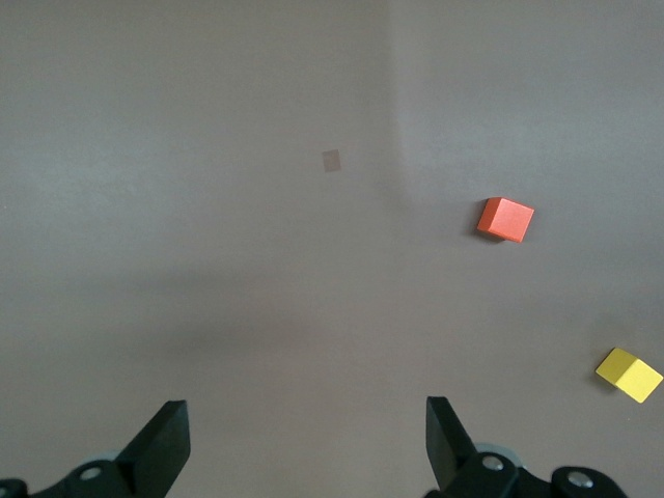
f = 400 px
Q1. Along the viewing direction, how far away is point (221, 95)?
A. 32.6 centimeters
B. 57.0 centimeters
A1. B.

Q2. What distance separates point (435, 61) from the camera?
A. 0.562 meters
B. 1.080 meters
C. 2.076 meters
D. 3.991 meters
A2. A.

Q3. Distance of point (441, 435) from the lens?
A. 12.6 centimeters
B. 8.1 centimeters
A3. A.

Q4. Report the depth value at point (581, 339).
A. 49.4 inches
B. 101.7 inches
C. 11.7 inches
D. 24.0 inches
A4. D.

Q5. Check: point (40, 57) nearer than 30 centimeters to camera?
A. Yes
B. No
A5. B.

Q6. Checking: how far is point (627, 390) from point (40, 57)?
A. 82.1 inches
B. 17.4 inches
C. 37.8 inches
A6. C.

